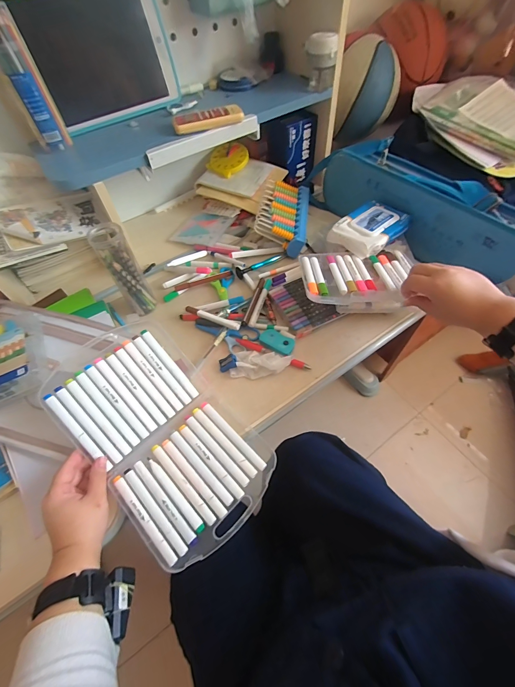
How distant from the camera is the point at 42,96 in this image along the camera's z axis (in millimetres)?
489

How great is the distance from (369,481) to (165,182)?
0.843m

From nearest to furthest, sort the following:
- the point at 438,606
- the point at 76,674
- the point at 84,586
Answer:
the point at 438,606, the point at 76,674, the point at 84,586

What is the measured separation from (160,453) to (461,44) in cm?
124.1

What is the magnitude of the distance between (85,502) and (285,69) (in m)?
0.983

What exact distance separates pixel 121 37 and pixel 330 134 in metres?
0.470

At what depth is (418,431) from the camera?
3.314ft

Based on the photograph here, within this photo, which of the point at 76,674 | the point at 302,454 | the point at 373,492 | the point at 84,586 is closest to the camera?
the point at 76,674

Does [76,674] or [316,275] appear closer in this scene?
[76,674]

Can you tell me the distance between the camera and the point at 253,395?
508 millimetres

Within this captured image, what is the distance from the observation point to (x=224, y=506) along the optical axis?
418 mm

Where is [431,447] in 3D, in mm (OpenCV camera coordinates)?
(567, 338, 984)

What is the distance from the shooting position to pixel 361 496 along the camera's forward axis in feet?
1.558

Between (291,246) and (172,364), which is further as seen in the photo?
(291,246)

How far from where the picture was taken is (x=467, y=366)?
113.7 cm

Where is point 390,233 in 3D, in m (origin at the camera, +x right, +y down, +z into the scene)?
(0.249, -0.206, 0.568)

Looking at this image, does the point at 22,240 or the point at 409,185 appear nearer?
the point at 22,240

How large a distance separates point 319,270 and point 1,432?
0.573m

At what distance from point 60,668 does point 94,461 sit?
0.216 meters

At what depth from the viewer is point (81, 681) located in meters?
0.269

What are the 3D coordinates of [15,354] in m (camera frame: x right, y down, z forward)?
(-0.374, 0.017, 0.466)

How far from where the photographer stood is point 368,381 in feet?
3.468

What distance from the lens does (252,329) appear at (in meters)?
0.570
